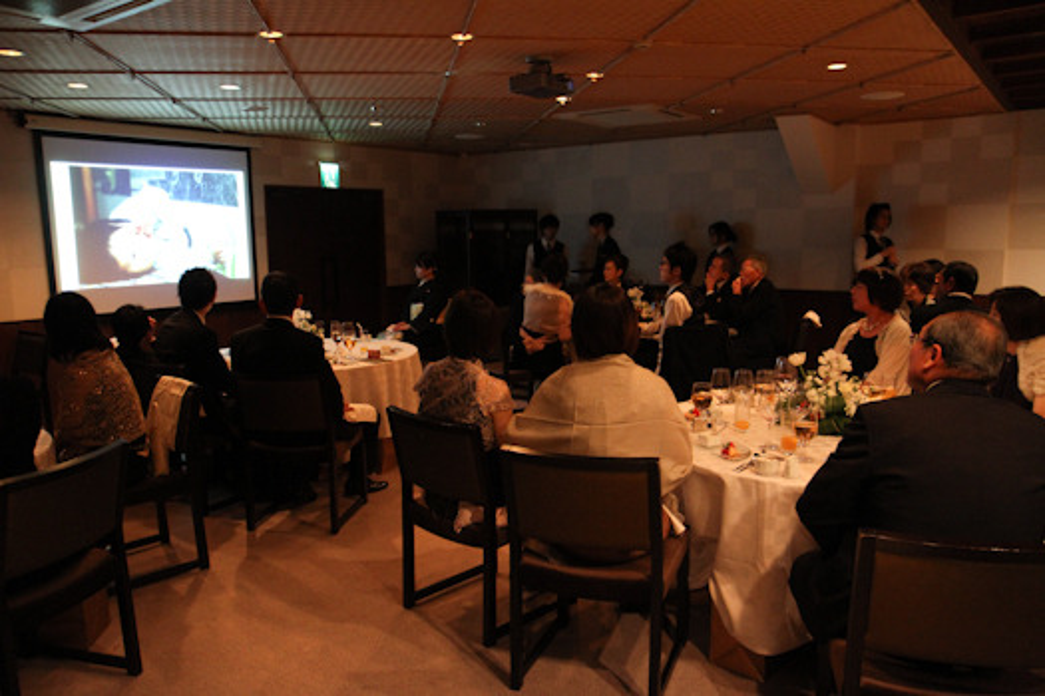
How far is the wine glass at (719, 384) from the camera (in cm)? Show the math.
Edges: (720, 367), (721, 404)
Actual span: about 16.2 cm
Span in the image = sqrt((721 - 720)^2 + (404 - 367)^2) = 37 px
Focal length: about 730 px
Distance = focal length * actual span / span in the image = 730 * 16.2 / 37 = 319.6 cm
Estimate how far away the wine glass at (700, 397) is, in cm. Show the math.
Edges: (700, 381), (700, 413)
Actual span: about 12.9 cm
Span in the image = 413 - 381 = 32 px
Distance = focal length * actual span / span in the image = 730 * 12.9 / 32 = 294.3 cm
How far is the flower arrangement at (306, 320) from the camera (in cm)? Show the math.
Edges: (292, 317), (324, 329)
Actual span: about 23.2 cm
Span in the image = sqrt((324 - 292)^2 + (329 - 317)^2) = 34 px
Distance = focal length * actual span / span in the image = 730 * 23.2 / 34 = 498.1 cm
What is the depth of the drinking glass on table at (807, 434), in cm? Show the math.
Edges: (807, 408), (803, 461)
Actual span: about 18.7 cm
Span in the image = sqrt((807 - 803)^2 + (461 - 408)^2) = 53 px
Distance = focal length * actual span / span in the image = 730 * 18.7 / 53 = 257.6 cm
